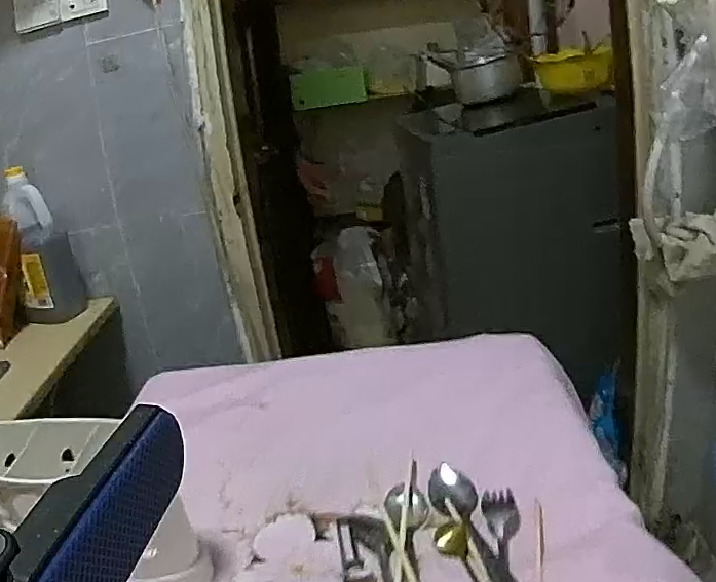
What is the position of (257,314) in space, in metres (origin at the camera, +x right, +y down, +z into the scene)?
(-0.170, 0.041, 1.060)

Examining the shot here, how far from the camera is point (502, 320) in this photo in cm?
144.8

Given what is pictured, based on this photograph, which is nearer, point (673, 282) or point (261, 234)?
point (673, 282)

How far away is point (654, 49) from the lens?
0.877 m

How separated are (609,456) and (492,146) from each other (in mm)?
728

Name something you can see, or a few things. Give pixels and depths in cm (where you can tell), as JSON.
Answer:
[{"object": "caddy", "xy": [29, 478]}, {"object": "utensils", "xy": [451, 538], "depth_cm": 43.4}]

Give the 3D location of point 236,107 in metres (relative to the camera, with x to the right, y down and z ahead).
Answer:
(-0.205, -0.297, 0.998)

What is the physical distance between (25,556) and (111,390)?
1120 mm

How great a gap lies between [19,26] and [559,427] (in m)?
0.970

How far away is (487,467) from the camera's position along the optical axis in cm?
51.9

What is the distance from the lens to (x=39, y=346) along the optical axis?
0.878 m

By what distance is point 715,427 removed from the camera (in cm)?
107.7

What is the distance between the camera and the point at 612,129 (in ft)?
4.312

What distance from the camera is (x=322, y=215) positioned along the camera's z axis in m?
2.122

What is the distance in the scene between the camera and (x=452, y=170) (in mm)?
1307

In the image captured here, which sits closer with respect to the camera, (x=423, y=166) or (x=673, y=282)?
(x=673, y=282)

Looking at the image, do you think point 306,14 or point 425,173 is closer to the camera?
point 425,173

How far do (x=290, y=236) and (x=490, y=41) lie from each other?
937 mm
